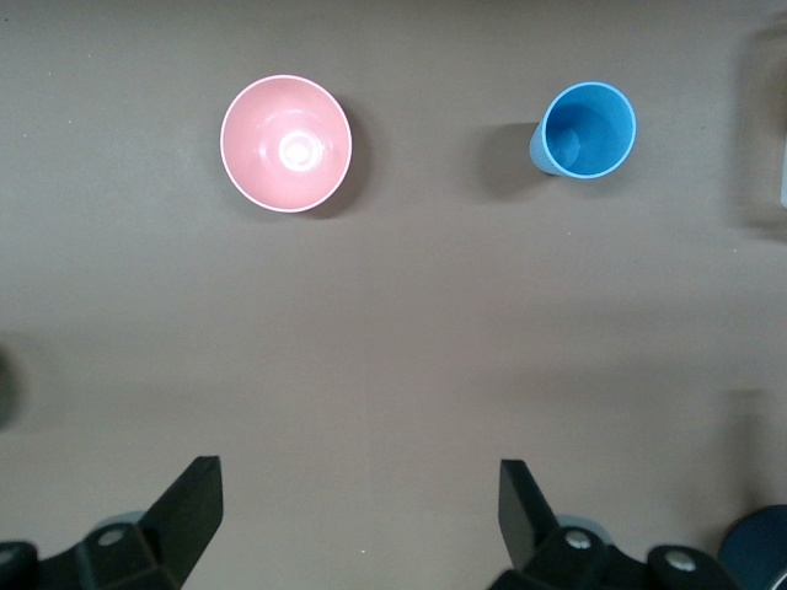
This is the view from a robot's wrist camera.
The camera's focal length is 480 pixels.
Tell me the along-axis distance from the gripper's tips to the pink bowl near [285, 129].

0.387 meters

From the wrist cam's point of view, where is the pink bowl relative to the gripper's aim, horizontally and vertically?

left 0.108 meters, then up 0.201 meters

